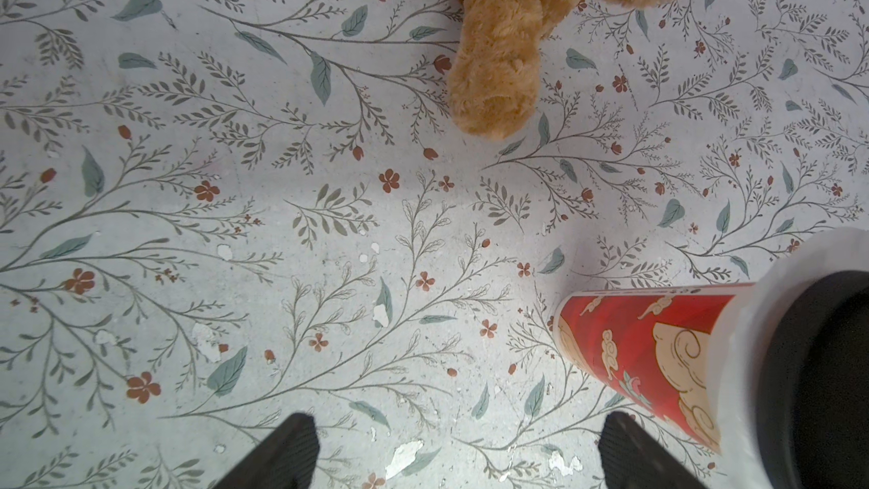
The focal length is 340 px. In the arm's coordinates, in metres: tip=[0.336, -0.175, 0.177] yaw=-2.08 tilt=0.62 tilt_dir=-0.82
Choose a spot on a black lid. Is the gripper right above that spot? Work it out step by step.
Black lid: pixel (866, 348)
Where the gripper would land: (419, 335)
Error right in the picture ≈ 0.119 m
Error up in the picture ≈ 0.018 m, ignoring height (the point only appears below the landing spot because of the viewpoint)
Picture right, in the arm's axes = (cos(yaw), sin(yaw)) = (cos(-2.08), sin(-2.08)) = (-0.487, -0.873)
Picture up, in the arm's axes = (-sin(yaw), cos(yaw)) = (0.873, -0.487)
Move = error right × picture right + error up × picture up = 0.119 × (-0.487, -0.873) + 0.018 × (0.873, -0.487) = (-0.042, -0.113) m
Goal = tip + move = (0.336, -0.175) + (-0.042, -0.113) = (0.294, -0.288) m
Length of the move = √((-0.042)² + (-0.113)²) = 0.121 m
Lined up (within 0.02 m)? 0.121 ≥ 0.02, so no
